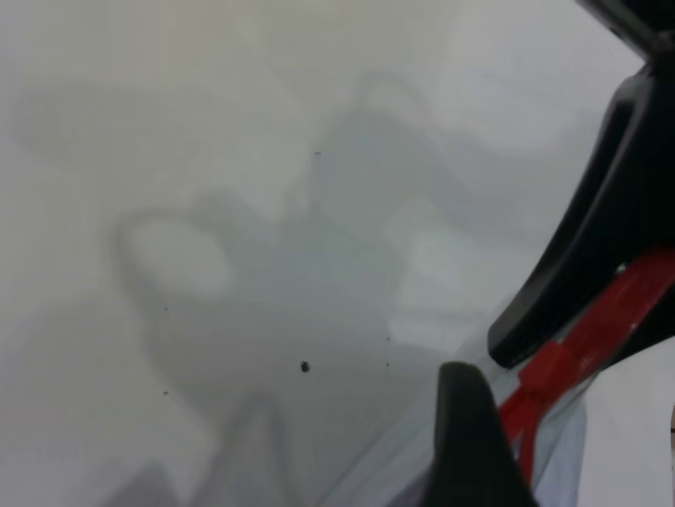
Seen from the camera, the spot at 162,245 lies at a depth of 27 centimeters.
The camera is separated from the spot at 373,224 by 33 centimeters.
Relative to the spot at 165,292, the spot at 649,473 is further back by 10 centimeters.
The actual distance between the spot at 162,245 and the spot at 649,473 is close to 29 centimeters.
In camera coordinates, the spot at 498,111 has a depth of 42 centimeters.
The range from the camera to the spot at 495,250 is 37 centimeters.
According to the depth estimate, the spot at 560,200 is 42 centimeters from the camera.
